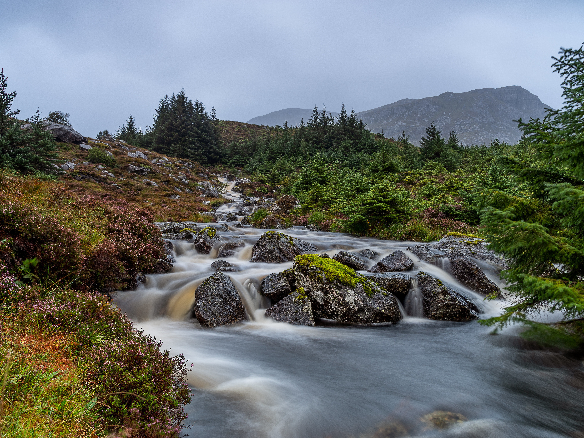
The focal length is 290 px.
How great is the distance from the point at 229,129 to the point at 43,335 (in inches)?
3064

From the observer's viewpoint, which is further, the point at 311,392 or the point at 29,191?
the point at 29,191

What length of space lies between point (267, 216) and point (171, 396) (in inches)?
679

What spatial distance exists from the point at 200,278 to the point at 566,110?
8.19 metres

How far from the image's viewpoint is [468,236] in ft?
38.7

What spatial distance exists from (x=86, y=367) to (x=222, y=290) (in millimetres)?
4190

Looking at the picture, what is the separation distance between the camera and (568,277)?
4002 millimetres

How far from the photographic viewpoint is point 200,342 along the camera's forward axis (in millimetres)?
5631

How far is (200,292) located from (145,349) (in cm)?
385

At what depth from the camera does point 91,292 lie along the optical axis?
16.8 ft

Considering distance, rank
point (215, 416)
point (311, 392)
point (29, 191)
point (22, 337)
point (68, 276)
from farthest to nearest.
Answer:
point (29, 191), point (68, 276), point (311, 392), point (215, 416), point (22, 337)

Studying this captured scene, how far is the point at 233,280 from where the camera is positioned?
26.8 feet

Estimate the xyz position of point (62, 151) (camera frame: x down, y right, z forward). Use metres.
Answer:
(-7.49, -25.34, 30.91)

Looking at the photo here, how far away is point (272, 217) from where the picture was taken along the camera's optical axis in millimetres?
19680

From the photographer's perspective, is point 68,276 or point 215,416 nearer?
point 215,416

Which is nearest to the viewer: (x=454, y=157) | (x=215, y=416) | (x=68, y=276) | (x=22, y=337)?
(x=22, y=337)

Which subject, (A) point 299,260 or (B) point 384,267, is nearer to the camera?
(A) point 299,260

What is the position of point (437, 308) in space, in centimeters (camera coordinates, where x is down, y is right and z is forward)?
(217, 352, 719)

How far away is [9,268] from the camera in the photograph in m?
4.36

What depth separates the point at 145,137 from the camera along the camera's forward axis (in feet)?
177

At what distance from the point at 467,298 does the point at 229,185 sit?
36.8m

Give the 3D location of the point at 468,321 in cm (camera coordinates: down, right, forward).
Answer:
(242, 414, 697)

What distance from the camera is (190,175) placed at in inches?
1456
